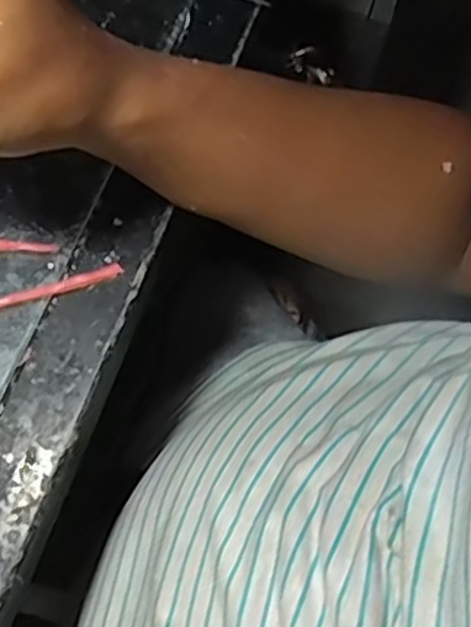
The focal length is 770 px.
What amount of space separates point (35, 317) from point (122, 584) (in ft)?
0.421

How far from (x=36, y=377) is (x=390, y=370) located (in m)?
0.179

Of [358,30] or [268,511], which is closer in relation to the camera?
[268,511]

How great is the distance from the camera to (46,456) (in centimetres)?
32.3

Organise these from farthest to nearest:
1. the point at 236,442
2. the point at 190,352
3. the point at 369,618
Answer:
the point at 190,352 > the point at 236,442 > the point at 369,618

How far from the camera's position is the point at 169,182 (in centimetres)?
33.1

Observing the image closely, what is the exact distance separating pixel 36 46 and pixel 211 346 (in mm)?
306

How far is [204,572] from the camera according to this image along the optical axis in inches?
13.24

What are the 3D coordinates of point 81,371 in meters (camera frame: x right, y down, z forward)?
(-0.067, 0.024, 0.336)

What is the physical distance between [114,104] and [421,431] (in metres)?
0.186

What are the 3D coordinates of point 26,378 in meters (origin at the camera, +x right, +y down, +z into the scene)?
(-0.091, 0.027, 0.335)

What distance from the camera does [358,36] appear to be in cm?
62.2

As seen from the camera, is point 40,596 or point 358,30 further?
point 358,30

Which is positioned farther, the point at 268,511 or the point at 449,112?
the point at 449,112

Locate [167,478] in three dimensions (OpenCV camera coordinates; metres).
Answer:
(-0.033, 0.077, 0.378)

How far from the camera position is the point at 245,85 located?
13.00 inches

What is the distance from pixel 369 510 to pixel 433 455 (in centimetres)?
3.4

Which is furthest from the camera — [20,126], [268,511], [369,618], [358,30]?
[358,30]

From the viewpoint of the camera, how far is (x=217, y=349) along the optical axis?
53.0cm

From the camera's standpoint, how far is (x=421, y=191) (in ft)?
1.267

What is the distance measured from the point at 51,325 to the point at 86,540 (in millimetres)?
139

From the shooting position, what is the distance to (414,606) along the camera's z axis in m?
0.286

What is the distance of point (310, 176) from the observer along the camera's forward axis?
0.362 m
